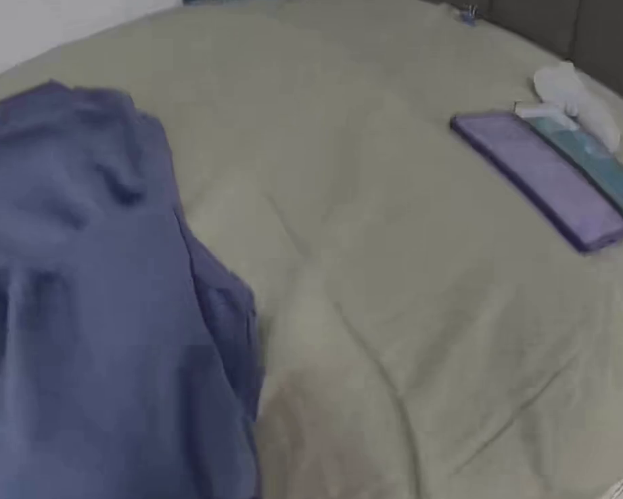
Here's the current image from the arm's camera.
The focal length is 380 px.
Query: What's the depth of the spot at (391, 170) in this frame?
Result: The camera is 27.3cm from the spot at (391, 170).
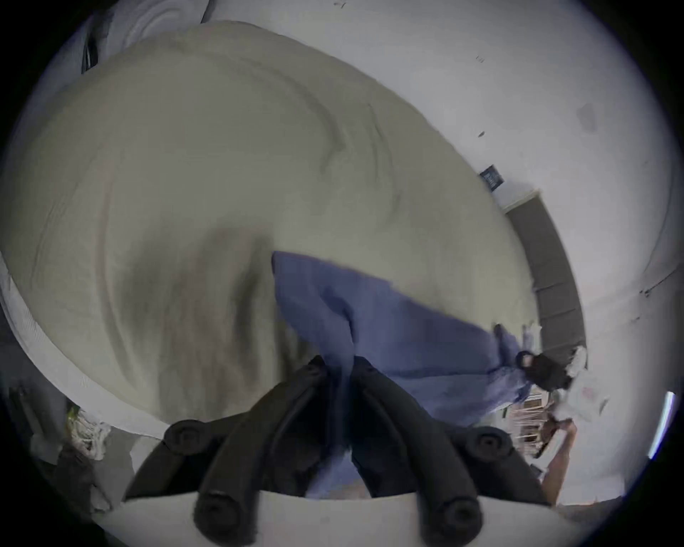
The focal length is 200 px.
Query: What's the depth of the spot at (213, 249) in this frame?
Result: The camera is 12.9cm from the spot at (213, 249).
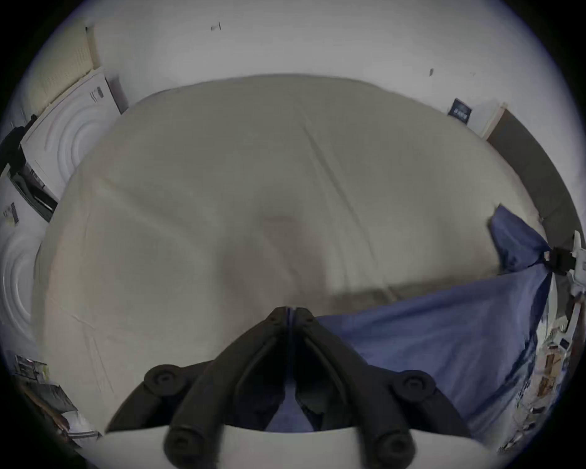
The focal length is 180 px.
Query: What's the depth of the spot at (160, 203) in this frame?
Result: The camera is 19.9cm from the spot at (160, 203).
